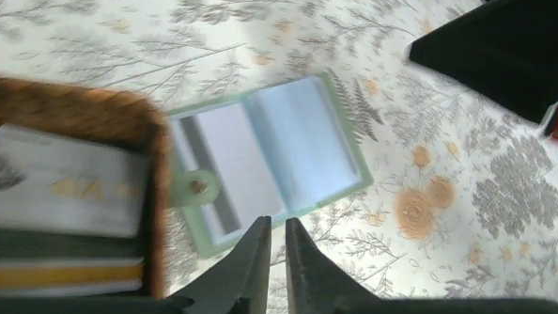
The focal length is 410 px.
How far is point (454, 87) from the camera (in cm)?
42.1
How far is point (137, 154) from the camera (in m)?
0.25
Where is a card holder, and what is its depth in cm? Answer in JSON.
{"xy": [270, 162], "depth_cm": 30.2}
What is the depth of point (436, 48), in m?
0.21
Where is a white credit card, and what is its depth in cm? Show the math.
Location: (57, 183)
Edge pixels: (48, 231), (63, 138)
Apparent span = sqrt((63 - 48)^2 + (231 - 138)^2) = 94 px
Physical span: about 5.5 cm
Depth = focal length * physical span / apparent span = 410 * 5.5 / 94 = 24.0 cm
